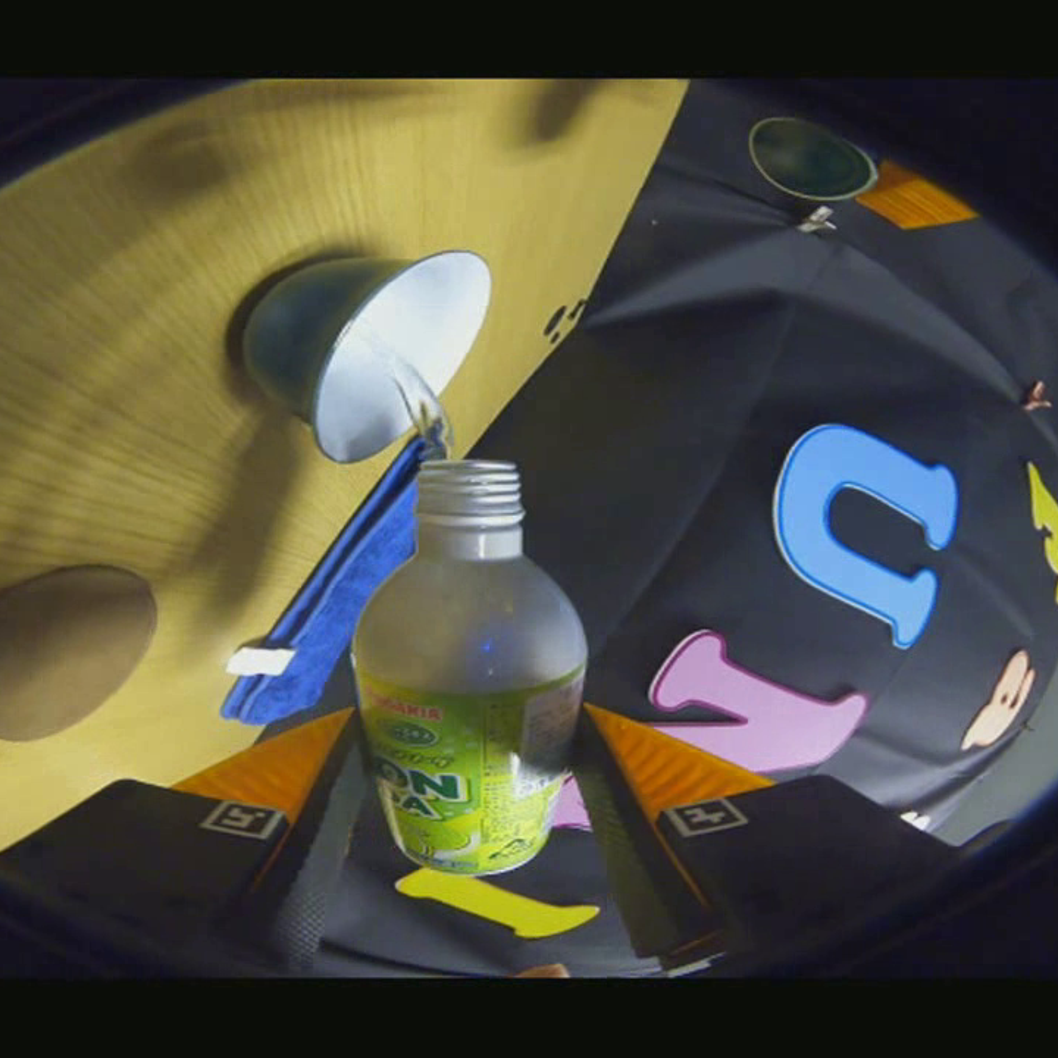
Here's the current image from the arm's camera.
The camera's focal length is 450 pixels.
Before I do anything, I need to know how wide the bottle at <469, 634> is.
[A] 13.3 centimeters
[B] 6.2 centimeters
[C] 2.9 centimeters
[D] 1.4 centimeters
B

